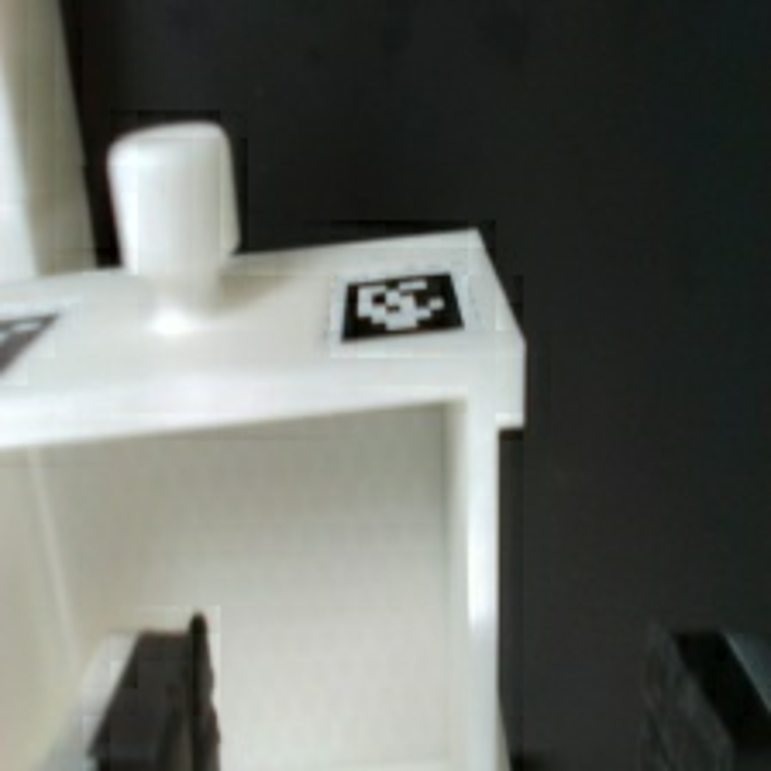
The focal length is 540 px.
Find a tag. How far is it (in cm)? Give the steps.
Pixel: (404, 304)
Edge pixels: (346, 311), (456, 300)
Span in pixels = sqrt((456 - 346)^2 + (311 - 300)^2) = 111 px
Physical span ≈ 1.9 cm
Distance = focal length * physical span / span in pixels = 540 * 1.9 / 111 = 9.2 cm
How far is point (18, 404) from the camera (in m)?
0.081
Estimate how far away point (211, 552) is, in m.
0.136
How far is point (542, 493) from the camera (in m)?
0.188
